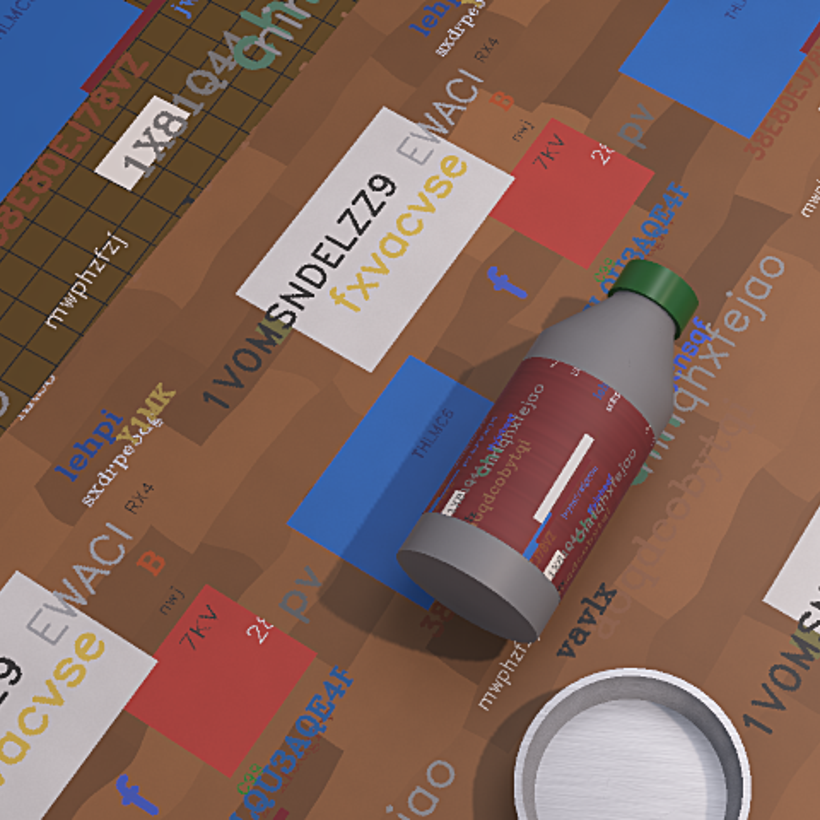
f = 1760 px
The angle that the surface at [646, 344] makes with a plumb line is 51 degrees.
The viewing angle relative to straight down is 24 degrees.
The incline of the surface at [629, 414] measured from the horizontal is 42 degrees.
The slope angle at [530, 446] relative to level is 7 degrees.
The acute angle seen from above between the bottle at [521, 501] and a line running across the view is 58 degrees.
